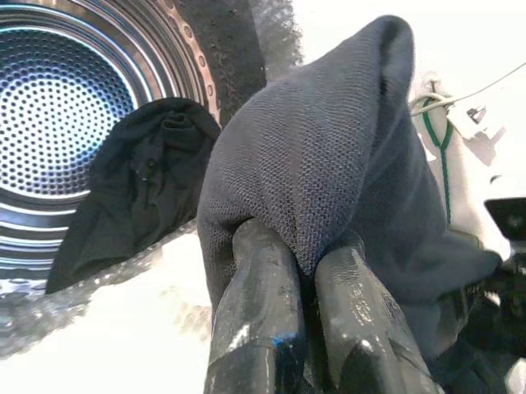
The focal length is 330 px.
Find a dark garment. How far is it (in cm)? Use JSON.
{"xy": [149, 166], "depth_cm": 41.7}
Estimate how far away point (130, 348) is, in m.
0.196
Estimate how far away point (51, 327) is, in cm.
19.6
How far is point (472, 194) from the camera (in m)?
0.491
